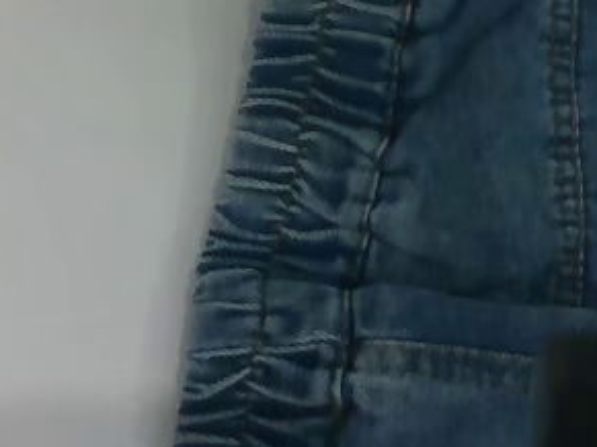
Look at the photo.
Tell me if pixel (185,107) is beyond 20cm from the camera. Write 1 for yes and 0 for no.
1
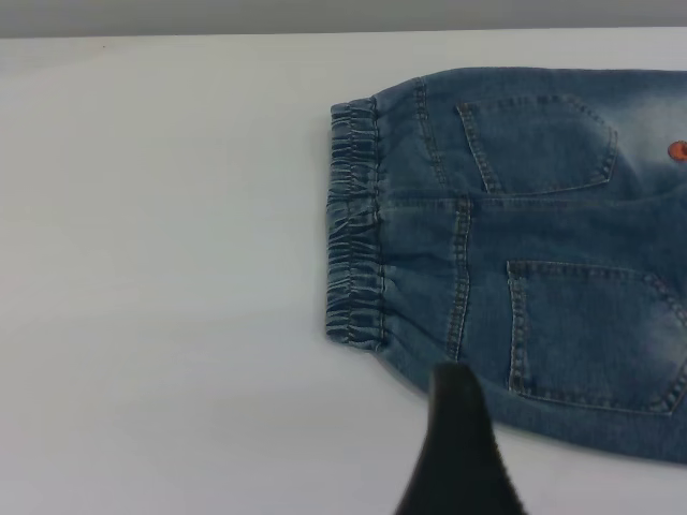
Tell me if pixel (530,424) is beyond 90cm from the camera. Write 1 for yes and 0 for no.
0
